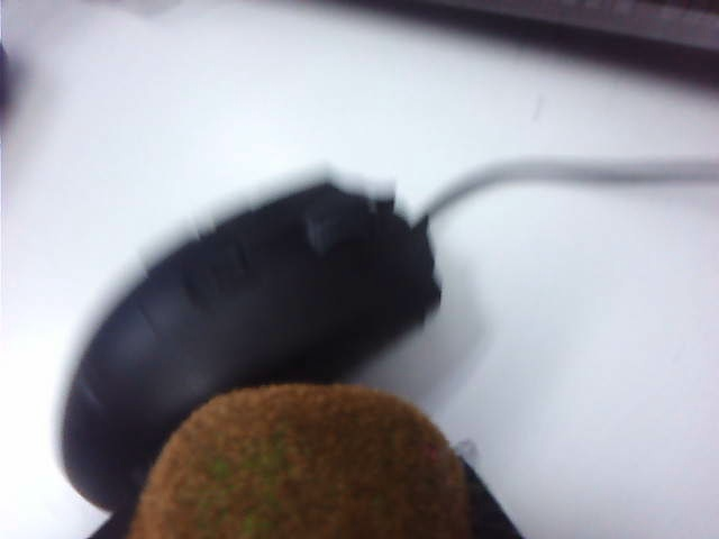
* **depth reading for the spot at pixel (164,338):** 13.0cm
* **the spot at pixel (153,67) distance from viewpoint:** 25.3cm
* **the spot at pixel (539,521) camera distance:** 12.9cm
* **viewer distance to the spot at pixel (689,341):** 14.7cm
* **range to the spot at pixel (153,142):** 22.4cm
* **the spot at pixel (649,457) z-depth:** 13.3cm
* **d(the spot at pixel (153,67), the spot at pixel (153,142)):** 5.4cm
